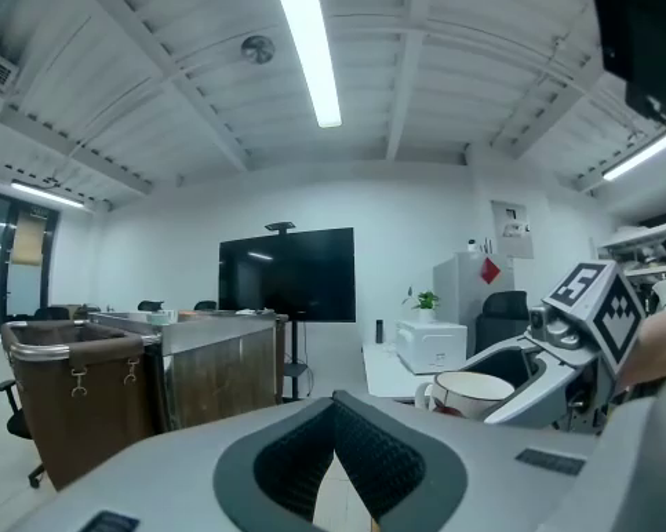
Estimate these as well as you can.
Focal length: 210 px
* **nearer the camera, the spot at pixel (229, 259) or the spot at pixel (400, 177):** spot at pixel (229, 259)
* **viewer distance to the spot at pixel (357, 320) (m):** 2.0
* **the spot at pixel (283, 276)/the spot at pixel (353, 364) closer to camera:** spot at pixel (283, 276)
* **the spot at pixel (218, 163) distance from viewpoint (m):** 2.4
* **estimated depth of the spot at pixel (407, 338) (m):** 1.1
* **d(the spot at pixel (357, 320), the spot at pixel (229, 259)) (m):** 1.3
